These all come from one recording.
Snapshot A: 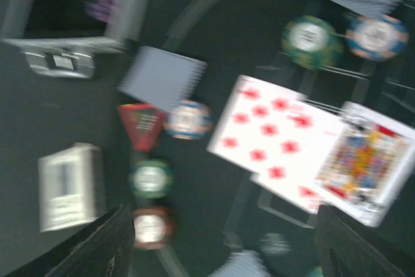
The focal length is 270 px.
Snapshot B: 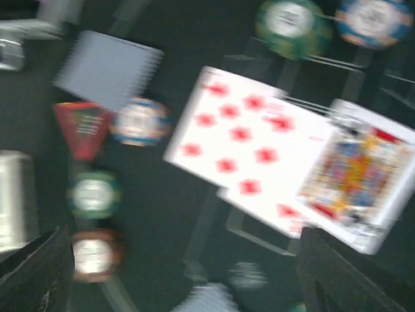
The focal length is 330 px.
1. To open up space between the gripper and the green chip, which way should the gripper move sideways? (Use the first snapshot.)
left
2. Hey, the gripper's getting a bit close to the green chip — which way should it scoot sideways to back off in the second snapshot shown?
left
